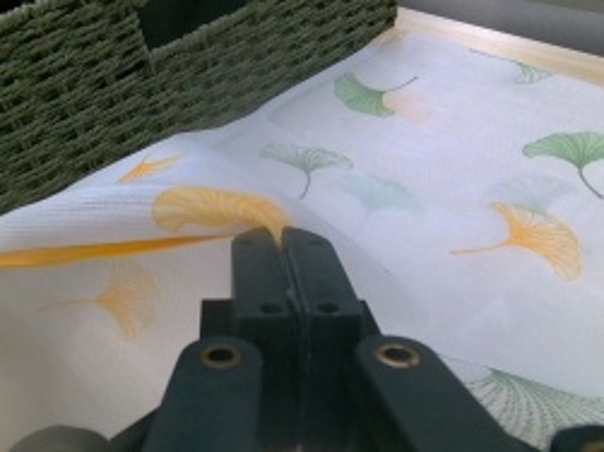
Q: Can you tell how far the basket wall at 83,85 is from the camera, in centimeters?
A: Around 27 cm
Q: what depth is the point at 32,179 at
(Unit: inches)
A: Around 11 in
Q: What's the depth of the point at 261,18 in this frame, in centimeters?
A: Around 34 cm
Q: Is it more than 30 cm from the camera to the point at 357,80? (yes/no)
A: Yes
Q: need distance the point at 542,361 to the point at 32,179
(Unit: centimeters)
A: Around 26 cm
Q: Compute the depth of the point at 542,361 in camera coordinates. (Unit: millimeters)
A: Around 226 mm
